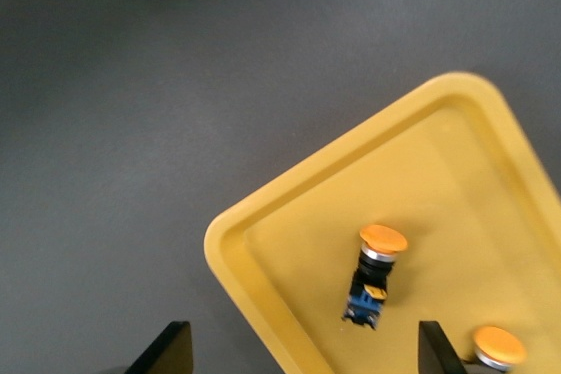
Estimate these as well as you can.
Query: Any idea how wide the orange-yellow-capped button located at (383,239) is, in cm? Answer in JSON.
Result: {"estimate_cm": 3.8}
Query: Find the depth of the orange-yellow-capped button located at (383,239). Give it in cm. Answer in JSON.
Result: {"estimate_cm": 30.3}
Query: What's the z-distance of the yellow tray from the camera, in cm? Answer in JSON.
Result: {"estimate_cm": 31.0}
